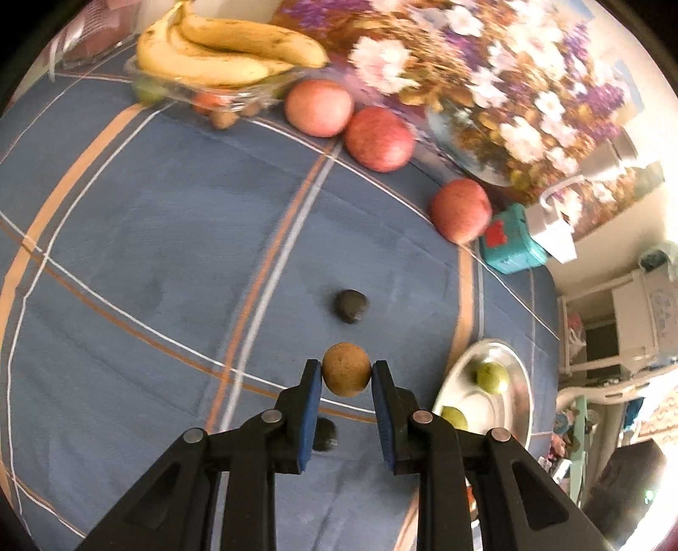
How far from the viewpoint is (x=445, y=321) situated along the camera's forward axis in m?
0.26

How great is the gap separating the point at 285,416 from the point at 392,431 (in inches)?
1.38

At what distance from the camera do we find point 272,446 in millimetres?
68

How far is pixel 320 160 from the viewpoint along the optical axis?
236 millimetres

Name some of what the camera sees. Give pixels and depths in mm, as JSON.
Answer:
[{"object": "small round brown fruit", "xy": [345, 375], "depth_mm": 111}]

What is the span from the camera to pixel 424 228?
281 mm

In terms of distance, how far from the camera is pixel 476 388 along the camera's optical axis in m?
0.27

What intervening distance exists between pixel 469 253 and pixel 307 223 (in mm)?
224

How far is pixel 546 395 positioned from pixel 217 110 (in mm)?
662

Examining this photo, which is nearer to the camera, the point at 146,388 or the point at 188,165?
the point at 146,388

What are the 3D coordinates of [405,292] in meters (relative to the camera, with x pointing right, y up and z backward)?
(0.059, 0.004, -0.241)

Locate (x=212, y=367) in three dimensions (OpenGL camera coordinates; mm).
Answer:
(-87, -47, -155)

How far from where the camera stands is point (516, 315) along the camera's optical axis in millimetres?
349

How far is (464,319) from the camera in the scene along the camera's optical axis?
26.7 centimetres

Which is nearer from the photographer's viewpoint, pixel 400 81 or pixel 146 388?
pixel 146 388

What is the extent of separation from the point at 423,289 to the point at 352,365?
0.537 feet

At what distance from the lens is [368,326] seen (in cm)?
21.7

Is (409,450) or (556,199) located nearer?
(409,450)
